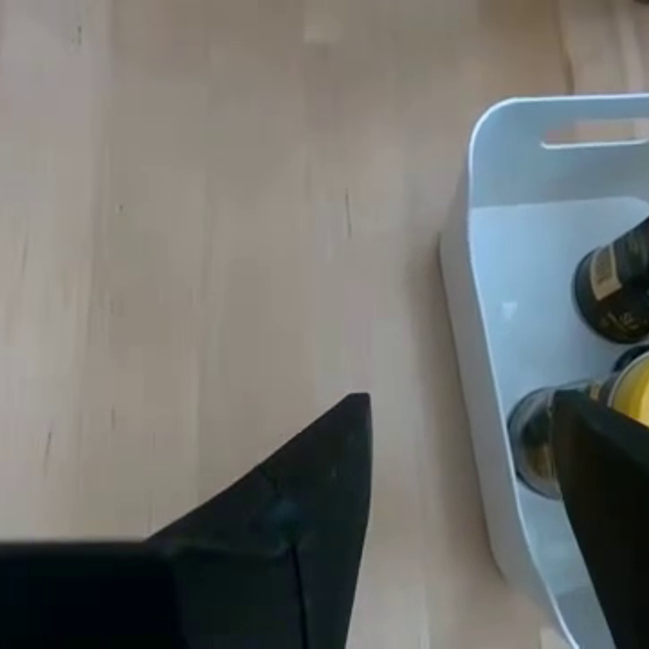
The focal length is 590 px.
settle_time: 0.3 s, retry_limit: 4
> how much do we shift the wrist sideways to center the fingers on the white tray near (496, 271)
1.3 inches right
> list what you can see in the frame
A pale bin with a handle slot holding a few jars or cans, a light wood surface, and two black gripper fingers.
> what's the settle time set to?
0.3 s
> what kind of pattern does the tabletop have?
light wood grain
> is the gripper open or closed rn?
The gripper is open, with a clear gap between its fingers.
